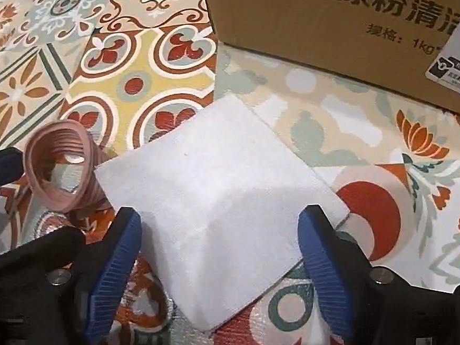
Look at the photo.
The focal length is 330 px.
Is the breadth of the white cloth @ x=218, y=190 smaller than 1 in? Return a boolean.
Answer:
False
